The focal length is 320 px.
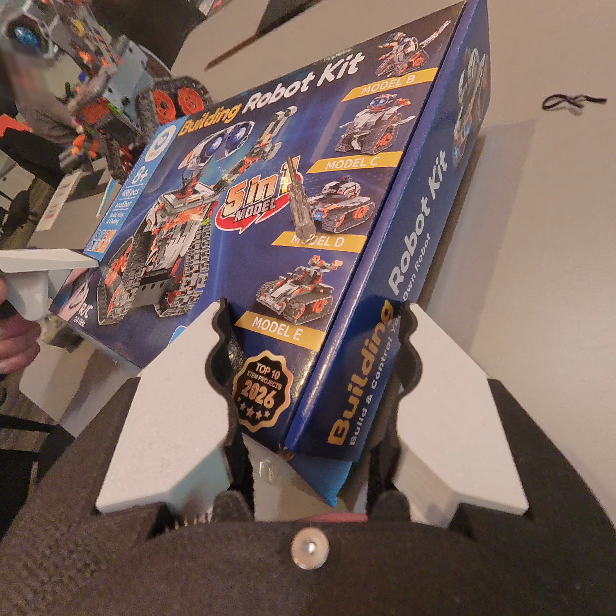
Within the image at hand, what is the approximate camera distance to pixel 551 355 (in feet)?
0.47

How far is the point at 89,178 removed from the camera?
50.63 inches

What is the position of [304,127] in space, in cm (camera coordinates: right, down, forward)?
(-0.2, -10.0, 18.4)

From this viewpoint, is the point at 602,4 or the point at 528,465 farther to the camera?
the point at 602,4

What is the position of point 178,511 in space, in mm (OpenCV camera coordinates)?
(-26, 41, 61)

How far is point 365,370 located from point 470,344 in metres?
0.07

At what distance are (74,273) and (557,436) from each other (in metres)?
0.37

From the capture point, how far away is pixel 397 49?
16.9 cm

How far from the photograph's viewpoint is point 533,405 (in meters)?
0.14

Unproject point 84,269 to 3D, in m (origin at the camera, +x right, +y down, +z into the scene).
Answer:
(-0.196, -0.032, 0.286)

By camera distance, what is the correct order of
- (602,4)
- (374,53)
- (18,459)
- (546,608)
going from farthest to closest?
(18,459), (602,4), (374,53), (546,608)

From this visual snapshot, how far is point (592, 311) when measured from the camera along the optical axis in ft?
0.46

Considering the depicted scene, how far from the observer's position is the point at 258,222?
0.551 ft

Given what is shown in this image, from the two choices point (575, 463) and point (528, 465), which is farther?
point (575, 463)

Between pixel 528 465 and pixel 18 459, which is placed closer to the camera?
pixel 528 465

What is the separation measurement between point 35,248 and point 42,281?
4.678ft

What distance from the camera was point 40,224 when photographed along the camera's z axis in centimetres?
145.2

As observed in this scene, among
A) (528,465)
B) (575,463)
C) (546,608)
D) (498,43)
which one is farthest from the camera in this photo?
(498,43)

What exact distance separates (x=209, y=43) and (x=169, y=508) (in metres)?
0.76

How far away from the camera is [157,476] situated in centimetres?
6.2

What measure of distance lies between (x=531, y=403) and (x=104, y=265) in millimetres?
302

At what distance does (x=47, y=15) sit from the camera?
38.5cm

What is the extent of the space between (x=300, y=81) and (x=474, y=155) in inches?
4.73
